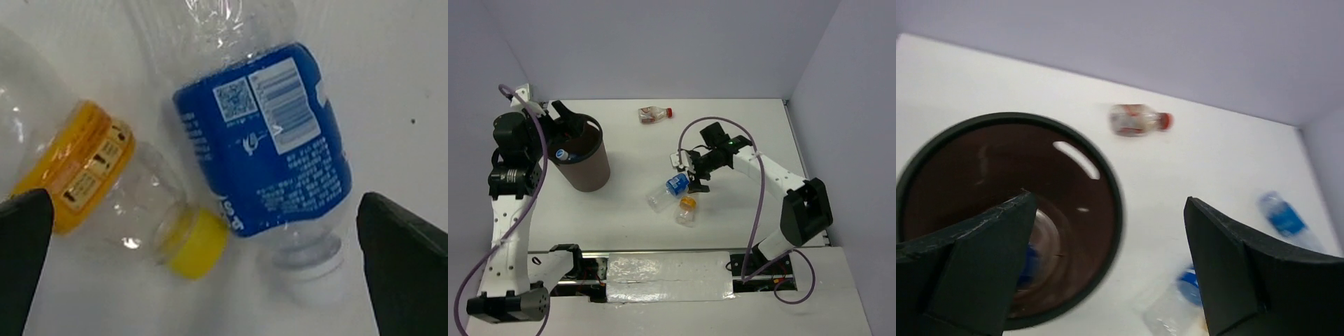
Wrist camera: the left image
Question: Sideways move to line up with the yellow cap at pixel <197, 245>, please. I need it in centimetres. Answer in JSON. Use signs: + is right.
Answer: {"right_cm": -0.6}

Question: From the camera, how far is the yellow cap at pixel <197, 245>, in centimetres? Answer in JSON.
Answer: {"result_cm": 23.9}

